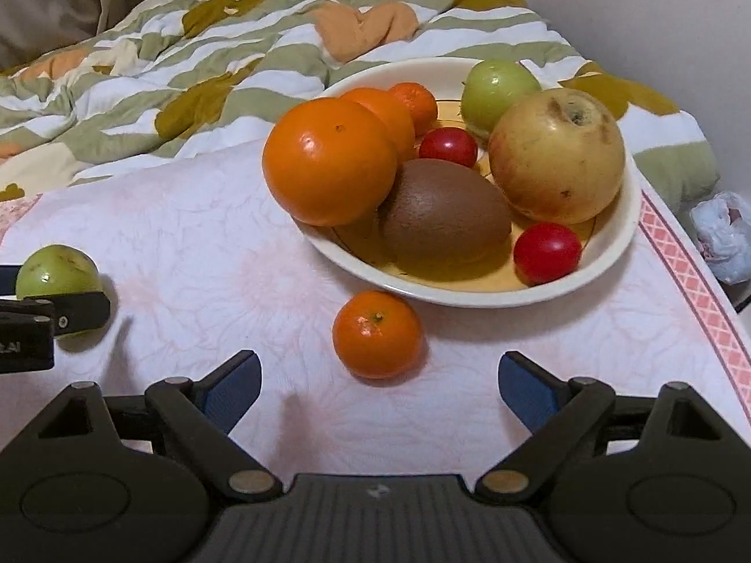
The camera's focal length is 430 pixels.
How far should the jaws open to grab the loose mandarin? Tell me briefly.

The width of the loose mandarin is 3.8 centimeters.

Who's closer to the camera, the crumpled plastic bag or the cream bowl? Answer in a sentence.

Out of the crumpled plastic bag and the cream bowl, closest to the camera is the cream bowl.

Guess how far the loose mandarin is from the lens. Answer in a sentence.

From the look of it, the loose mandarin is 17.0 centimeters from the camera.

